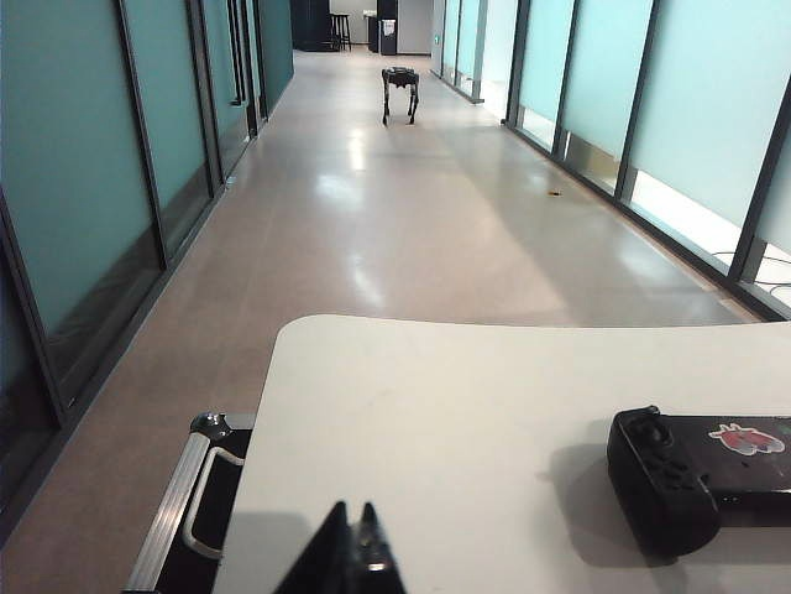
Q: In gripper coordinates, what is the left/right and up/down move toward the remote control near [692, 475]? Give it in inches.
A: 7.6 inches to the right, then 7.8 inches down
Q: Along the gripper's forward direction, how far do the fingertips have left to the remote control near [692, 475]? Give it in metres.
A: 0.200 metres
